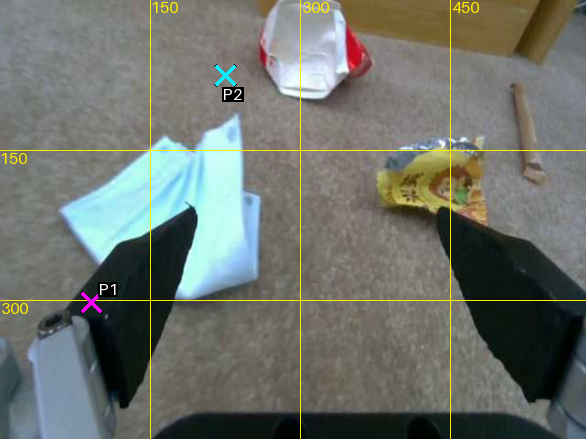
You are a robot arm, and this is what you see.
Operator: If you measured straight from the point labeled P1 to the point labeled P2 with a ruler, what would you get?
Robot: approx. 35.9cm
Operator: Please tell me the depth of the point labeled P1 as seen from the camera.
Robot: approx. 7.4cm
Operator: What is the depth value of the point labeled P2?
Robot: approx. 39.4cm
